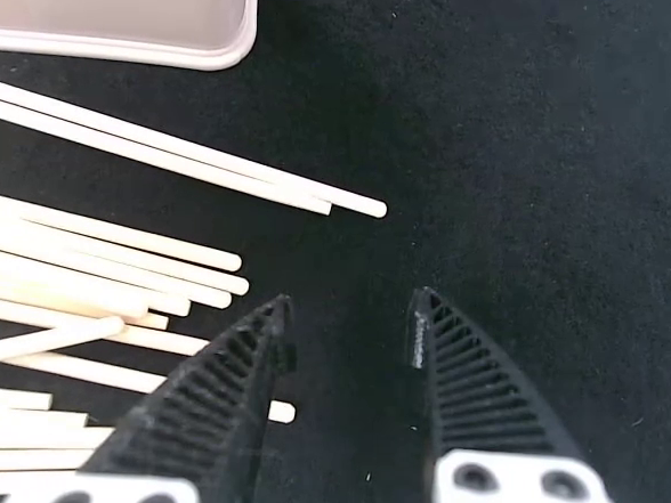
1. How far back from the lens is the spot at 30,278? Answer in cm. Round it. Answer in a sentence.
The estimated depth of the spot at 30,278 from the camera is 16 centimeters.
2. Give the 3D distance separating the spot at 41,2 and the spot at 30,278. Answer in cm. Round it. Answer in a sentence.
The Euclidean distance from the spot at 41,2 to the spot at 30,278 measures 9 centimeters.
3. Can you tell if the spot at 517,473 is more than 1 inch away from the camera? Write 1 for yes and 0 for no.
1
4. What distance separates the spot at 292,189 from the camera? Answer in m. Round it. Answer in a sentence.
The spot at 292,189 is at a depth of 0.18 meters.
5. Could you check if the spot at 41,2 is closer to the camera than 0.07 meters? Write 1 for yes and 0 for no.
0
